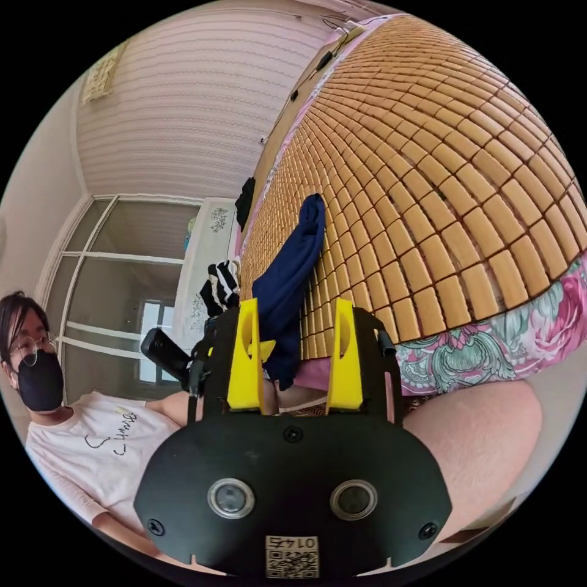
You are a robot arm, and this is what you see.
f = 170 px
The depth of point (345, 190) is 0.229 m.
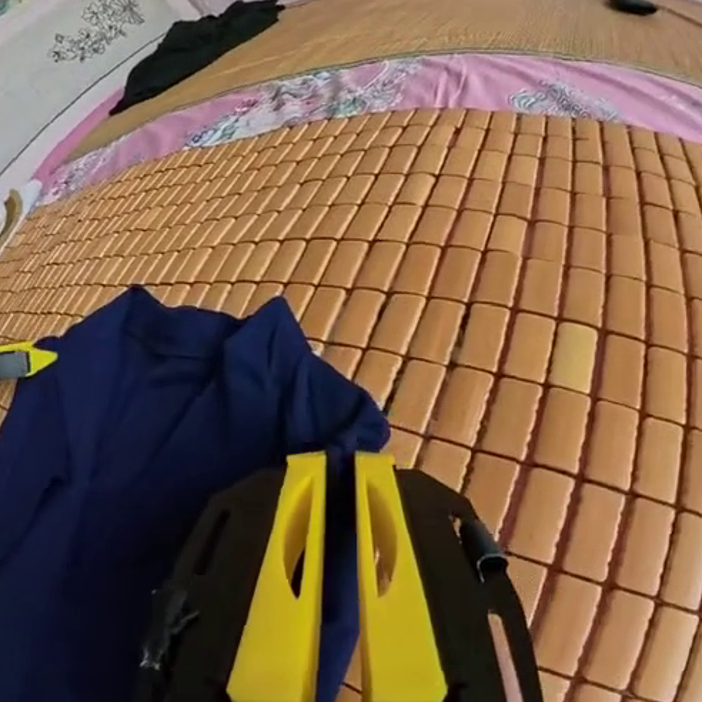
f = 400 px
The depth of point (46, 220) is 0.632 m.
